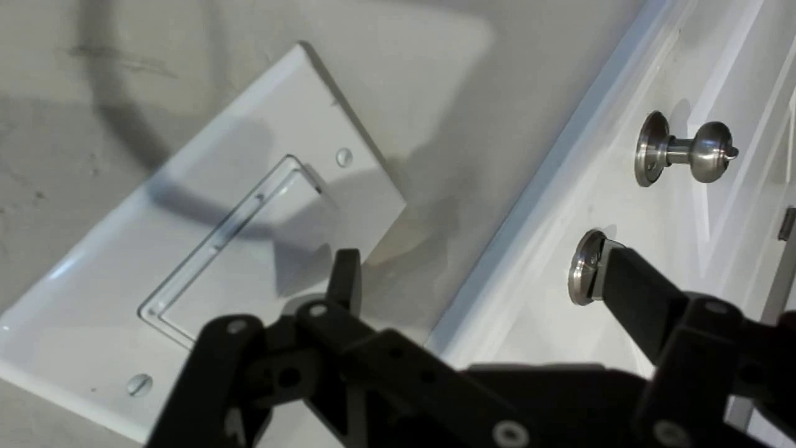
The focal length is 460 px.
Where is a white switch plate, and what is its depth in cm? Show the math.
Position in the image: (280, 150)
Edges: (54, 401), (355, 128)
Apparent span = √((355 - 54)² + (401 - 128)²) = 406 px
Actual span ≈ 12.1 cm
Distance = focal length × actual span / apparent span = 460 × 12.1 / 406 = 13.7 cm
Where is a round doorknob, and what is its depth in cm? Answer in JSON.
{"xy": [706, 151], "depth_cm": 37.6}
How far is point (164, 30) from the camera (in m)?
0.126
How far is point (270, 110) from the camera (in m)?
0.146
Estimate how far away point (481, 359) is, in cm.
25.5
